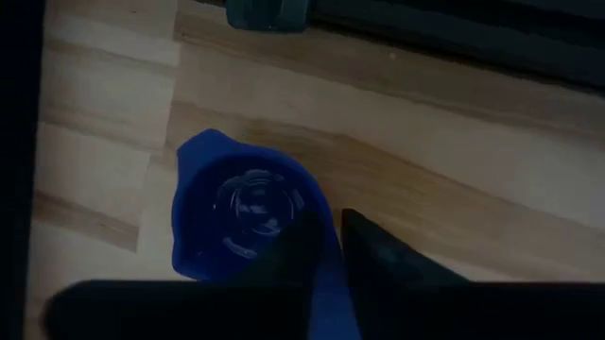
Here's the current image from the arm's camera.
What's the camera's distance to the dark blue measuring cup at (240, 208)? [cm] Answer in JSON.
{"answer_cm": 11.5}
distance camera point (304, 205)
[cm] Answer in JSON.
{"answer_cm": 11.2}
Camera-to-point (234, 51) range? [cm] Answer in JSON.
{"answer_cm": 11.3}
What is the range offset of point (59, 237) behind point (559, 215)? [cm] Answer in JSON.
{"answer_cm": 3.7}
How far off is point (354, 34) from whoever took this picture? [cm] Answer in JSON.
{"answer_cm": 10.5}
